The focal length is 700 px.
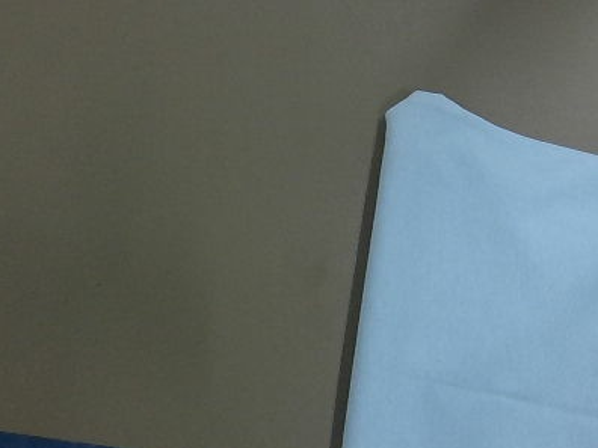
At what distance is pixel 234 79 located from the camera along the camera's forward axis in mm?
328

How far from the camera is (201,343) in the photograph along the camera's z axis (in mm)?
279

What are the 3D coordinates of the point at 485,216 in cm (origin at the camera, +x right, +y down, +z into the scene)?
(8.8, -0.4, 33.1)

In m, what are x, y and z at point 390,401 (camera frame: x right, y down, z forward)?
(0.037, 0.073, 0.285)

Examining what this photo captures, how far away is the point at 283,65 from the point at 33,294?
155mm

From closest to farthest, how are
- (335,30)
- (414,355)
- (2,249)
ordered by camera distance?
1. (2,249)
2. (414,355)
3. (335,30)

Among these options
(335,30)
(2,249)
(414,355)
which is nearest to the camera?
(2,249)

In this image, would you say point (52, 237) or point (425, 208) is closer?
point (52, 237)

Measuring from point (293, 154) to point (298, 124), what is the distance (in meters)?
0.02

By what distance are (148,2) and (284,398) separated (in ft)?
0.63

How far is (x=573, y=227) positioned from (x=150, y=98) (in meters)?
0.21

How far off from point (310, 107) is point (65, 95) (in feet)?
0.36

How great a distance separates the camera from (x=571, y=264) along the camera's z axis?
331mm

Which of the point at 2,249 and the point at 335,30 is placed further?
the point at 335,30

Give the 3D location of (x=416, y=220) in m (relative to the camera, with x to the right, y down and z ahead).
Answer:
(0.053, -0.001, 0.321)

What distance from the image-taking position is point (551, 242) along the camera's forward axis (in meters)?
0.33

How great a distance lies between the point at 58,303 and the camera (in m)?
0.27

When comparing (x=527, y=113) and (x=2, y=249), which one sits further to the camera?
(x=527, y=113)

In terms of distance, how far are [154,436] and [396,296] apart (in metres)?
0.12

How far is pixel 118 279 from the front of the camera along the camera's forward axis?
11.05 inches

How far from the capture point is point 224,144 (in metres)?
0.31

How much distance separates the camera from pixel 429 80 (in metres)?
0.35

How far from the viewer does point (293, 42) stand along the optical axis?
0.34 meters
